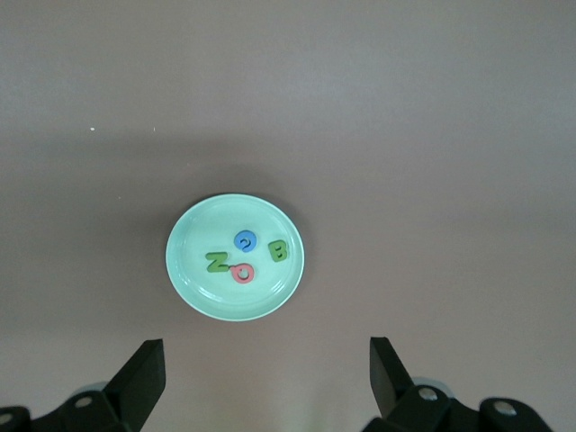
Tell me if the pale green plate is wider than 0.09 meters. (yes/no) Yes.
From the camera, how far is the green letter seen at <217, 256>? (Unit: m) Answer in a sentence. It's about 0.517 meters away.
